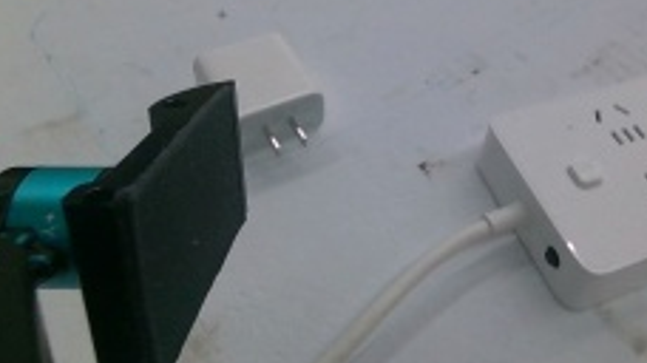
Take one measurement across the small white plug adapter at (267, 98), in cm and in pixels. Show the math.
Actual size ≈ 5.5 cm
Edge pixels: (232, 47), (296, 140)
Apparent size = sqrt((296 - 232)^2 + (140 - 47)^2) = 113 px
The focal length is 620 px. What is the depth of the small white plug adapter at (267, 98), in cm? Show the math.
Distance = focal length * actual size / apparent size = 620 * 5.5 / 113 = 30.2 cm
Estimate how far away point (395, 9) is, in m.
0.375
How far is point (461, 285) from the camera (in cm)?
25.4
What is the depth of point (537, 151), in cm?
26.7
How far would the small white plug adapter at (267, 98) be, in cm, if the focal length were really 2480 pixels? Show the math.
Distance = focal length * actual size / apparent size = 2480 * 5.5 / 113 = 120.7 cm
